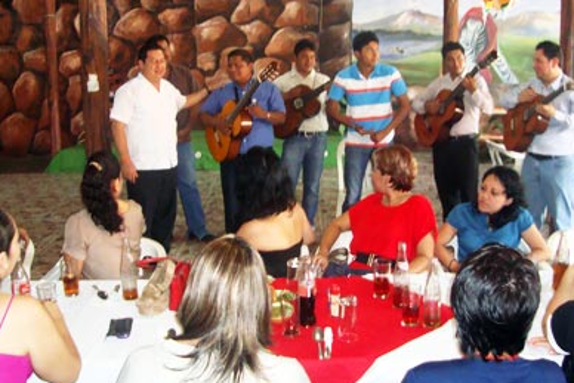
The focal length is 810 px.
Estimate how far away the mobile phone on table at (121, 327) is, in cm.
273.4
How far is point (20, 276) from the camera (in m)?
2.973
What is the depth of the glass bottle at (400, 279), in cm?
291.0
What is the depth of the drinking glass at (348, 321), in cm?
275.5
